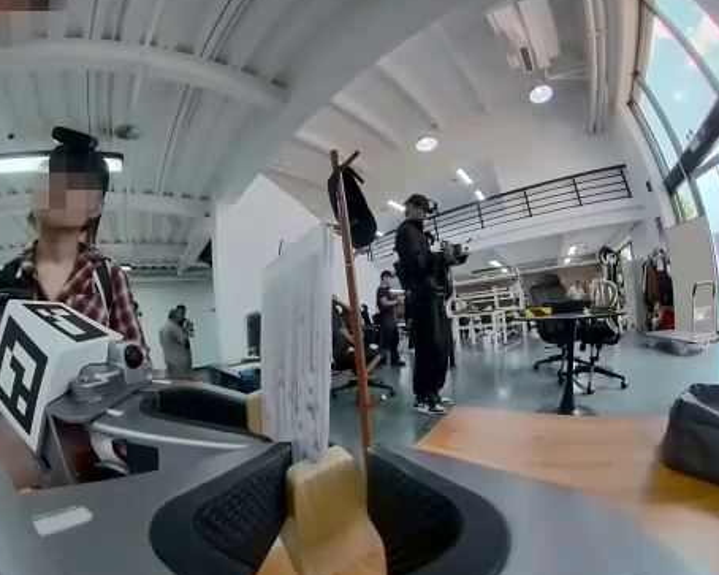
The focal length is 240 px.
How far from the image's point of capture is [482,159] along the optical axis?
17.039 feet

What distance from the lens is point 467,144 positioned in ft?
16.910

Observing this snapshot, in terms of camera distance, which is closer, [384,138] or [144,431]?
[144,431]

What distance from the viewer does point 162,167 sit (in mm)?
1911

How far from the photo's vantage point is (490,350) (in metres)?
3.960

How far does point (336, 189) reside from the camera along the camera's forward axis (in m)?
0.814

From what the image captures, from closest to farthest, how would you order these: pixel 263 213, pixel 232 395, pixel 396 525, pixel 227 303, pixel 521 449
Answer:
pixel 396 525 < pixel 232 395 < pixel 521 449 < pixel 227 303 < pixel 263 213

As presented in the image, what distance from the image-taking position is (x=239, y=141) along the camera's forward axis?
193.9 cm

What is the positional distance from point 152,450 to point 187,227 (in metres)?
4.287

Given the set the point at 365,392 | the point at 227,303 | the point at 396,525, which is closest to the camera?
the point at 396,525

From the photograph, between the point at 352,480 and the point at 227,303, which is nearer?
the point at 352,480

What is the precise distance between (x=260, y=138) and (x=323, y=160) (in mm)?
3339

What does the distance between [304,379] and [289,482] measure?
4.5cm

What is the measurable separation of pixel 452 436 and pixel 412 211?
5.450 feet

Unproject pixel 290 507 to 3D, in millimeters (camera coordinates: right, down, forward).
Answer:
(-27, 93, 73)

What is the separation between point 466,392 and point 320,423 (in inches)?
98.14

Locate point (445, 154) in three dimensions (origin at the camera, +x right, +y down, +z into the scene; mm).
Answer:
(2063, -3162, 5363)

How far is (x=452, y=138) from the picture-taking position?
16.987 feet

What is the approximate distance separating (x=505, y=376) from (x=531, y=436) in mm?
2354

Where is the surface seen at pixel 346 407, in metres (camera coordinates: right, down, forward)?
(-0.110, 1.131, 2.075)

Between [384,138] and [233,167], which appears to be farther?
[384,138]

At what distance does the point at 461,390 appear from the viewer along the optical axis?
2190mm

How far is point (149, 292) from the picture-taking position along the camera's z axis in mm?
3720
